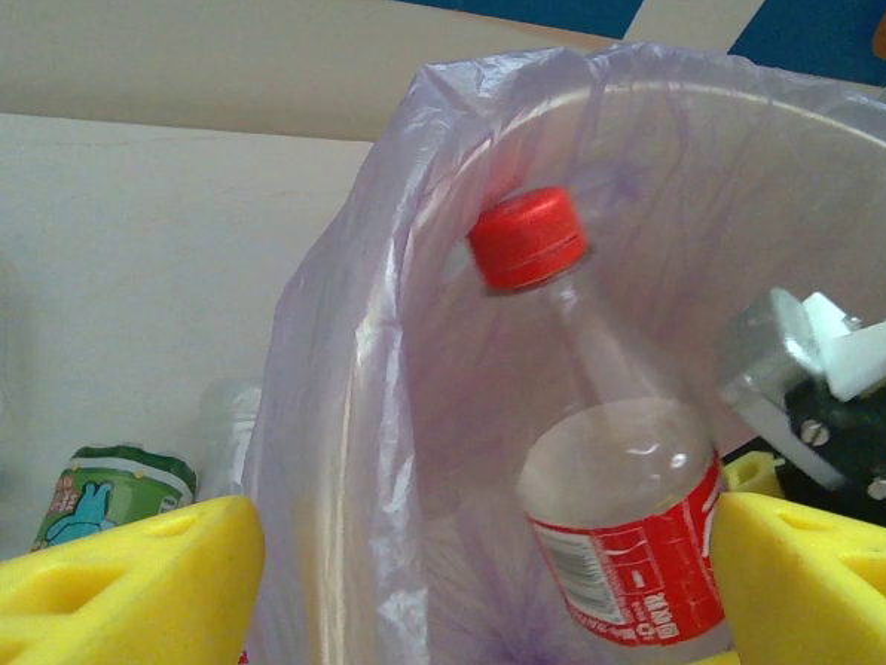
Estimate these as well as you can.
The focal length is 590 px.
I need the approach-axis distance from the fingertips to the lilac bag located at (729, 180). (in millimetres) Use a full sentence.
The approach depth from the fingertips to the lilac bag located at (729, 180) is about 118 millimetres.

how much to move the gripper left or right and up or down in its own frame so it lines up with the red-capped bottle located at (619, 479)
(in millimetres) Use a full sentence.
In gripper coordinates, pointing the fingers straight at the red-capped bottle located at (619, 479) calls for a shift of 36 millimetres to the right and 36 millimetres down.

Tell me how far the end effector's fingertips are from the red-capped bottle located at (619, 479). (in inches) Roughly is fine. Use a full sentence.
The red-capped bottle located at (619, 479) lies roughly 3 inches from the fingertips.

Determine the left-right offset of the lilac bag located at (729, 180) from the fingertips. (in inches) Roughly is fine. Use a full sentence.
Lining my fingers up with the lilac bag located at (729, 180) takes a sideways move of 3 inches to the right.

